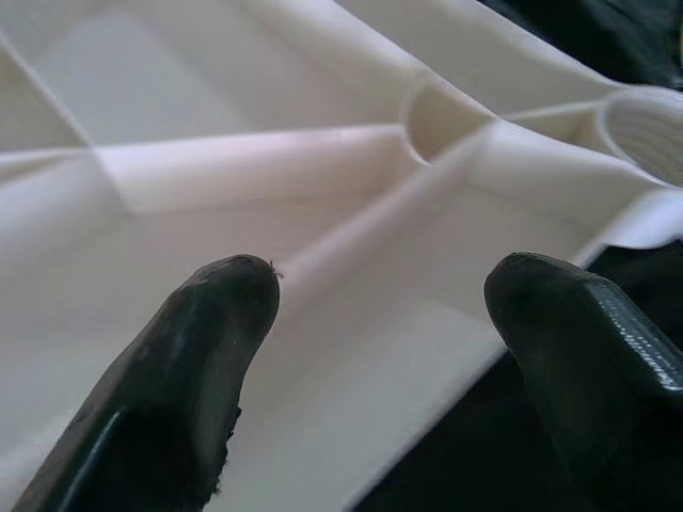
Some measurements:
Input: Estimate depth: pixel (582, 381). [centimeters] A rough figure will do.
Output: 7 centimeters
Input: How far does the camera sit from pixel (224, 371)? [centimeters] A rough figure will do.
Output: 7 centimeters
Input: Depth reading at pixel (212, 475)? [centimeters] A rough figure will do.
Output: 7 centimeters
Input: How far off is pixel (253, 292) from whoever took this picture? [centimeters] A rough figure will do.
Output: 8 centimeters
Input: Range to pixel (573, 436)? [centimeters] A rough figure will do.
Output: 7 centimeters
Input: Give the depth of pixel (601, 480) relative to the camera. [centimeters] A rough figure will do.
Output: 6 centimeters
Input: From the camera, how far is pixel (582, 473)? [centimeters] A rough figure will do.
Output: 7 centimeters
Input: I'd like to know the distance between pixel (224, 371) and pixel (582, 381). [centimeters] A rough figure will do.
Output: 6 centimeters
